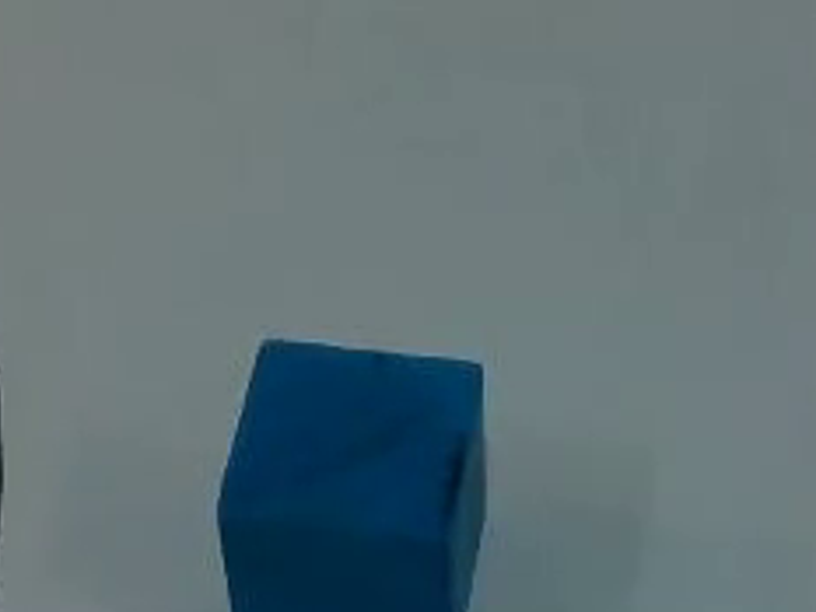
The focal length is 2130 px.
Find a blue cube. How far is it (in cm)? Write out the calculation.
Position in the image: (351, 491)
Opposite edges: (223, 491), (480, 522)
Apparent span = √((480 - 223)² + (522 - 491)²) = 259 px
True span ≈ 5.6 cm
Distance = focal length × true span / apparent span = 2130 × 5.6 / 259 = 46.1 cm
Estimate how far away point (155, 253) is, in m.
0.557
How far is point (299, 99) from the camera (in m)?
0.595
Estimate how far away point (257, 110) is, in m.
0.593
